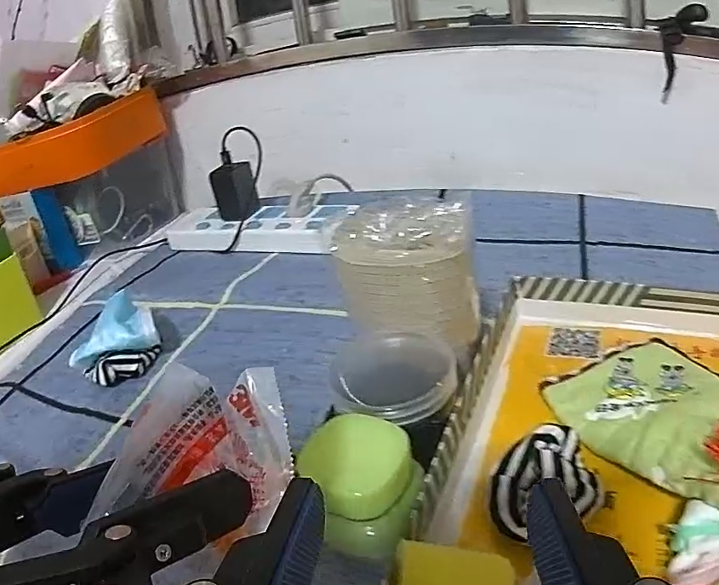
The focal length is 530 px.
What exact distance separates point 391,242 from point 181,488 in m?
0.196

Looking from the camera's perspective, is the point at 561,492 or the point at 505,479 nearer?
the point at 561,492

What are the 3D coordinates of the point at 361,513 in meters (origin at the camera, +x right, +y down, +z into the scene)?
(-0.001, 0.095, 0.212)

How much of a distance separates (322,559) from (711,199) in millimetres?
580

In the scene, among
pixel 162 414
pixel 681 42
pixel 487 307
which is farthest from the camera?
pixel 681 42

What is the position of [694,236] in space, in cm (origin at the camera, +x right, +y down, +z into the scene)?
(33.9, -6.8, 45.7)

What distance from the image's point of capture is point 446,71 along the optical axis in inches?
23.29

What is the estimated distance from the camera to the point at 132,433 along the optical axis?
0.153 m

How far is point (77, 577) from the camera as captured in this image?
0.088m

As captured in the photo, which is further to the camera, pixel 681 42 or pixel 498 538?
pixel 681 42

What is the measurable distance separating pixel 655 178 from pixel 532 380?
0.378 metres

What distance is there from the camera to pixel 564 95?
54.7 centimetres

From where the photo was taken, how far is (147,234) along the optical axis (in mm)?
767

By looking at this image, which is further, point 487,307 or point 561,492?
point 487,307

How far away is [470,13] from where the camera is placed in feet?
1.925

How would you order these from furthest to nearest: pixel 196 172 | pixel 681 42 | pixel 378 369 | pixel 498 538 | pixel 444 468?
pixel 196 172, pixel 681 42, pixel 378 369, pixel 444 468, pixel 498 538

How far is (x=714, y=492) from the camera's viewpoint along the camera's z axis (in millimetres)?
176

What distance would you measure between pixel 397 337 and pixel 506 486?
10.4 cm

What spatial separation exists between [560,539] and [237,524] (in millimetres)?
98

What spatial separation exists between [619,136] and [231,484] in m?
0.574

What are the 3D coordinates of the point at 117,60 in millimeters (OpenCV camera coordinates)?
(-367, -354, 674)

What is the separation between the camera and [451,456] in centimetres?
26.1

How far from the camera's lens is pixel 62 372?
44.8cm
